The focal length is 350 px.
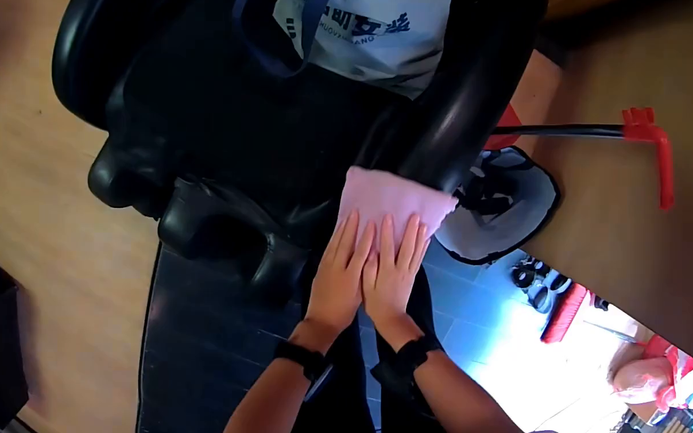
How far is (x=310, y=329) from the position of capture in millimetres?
434

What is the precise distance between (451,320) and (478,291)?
0.454 ft

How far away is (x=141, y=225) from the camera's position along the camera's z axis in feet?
3.540

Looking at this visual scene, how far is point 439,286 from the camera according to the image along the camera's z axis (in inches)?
43.92

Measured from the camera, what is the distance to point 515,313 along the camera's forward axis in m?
1.220

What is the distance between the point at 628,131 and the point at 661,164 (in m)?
0.073

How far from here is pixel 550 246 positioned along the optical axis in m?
0.832

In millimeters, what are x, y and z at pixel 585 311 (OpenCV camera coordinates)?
(1035, 402, 1234)

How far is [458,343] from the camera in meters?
1.224

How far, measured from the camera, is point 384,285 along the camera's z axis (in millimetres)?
469

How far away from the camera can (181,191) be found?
2.235 ft

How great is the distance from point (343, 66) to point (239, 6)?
6.87 inches

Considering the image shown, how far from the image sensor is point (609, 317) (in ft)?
4.127

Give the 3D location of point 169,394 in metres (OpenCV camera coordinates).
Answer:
(-0.763, 0.730, 1.214)

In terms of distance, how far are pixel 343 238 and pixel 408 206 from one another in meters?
0.098

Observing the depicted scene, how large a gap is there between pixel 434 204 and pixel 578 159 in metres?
0.808

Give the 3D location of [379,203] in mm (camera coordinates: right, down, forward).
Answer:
(43, -17, 451)
